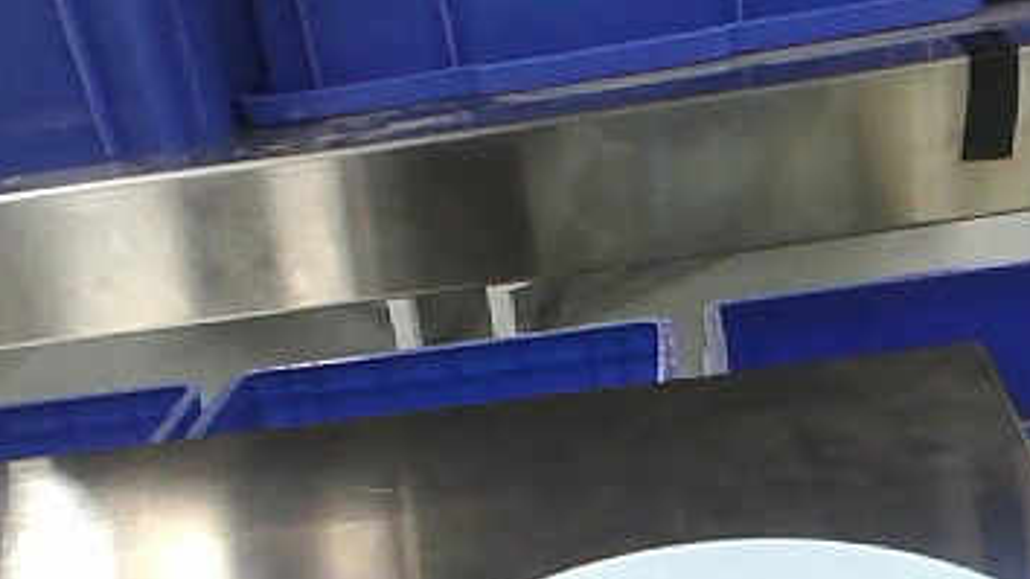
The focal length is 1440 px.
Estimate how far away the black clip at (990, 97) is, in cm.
50.6
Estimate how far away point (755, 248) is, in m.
0.53
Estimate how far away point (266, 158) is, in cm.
52.7
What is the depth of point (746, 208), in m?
0.52
